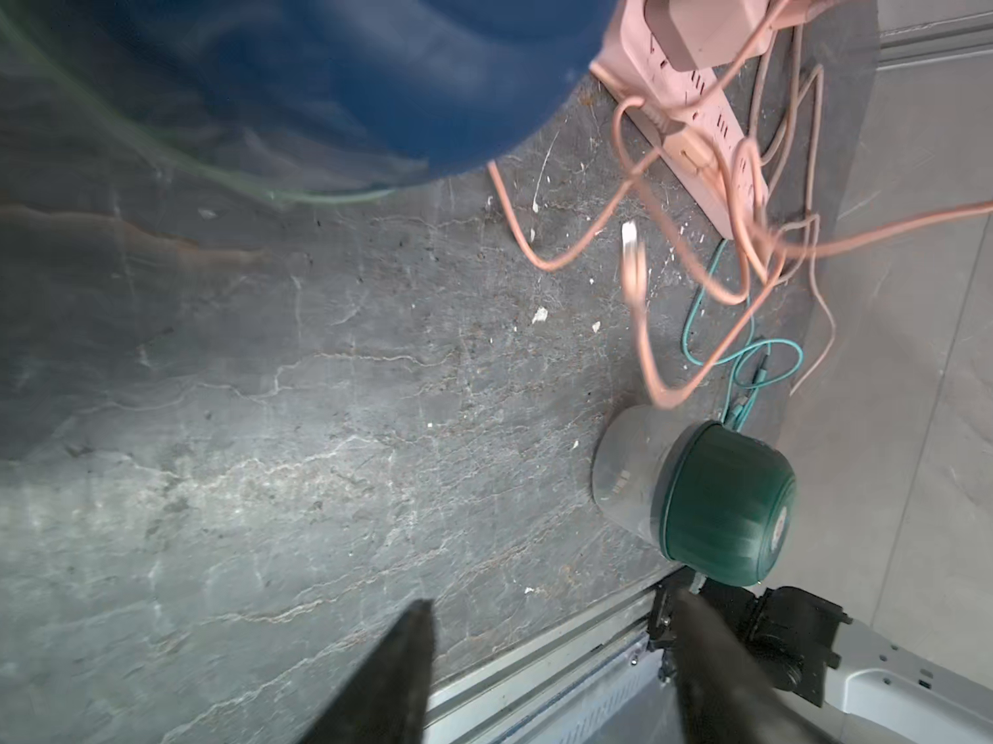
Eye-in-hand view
**For the fingers to point straight at the pink power strip near [632, 58], how much horizontal and vertical travel is needed? (in cm) Format: JSON Count right and up as positive.**
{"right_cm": 3.6, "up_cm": 11.9}

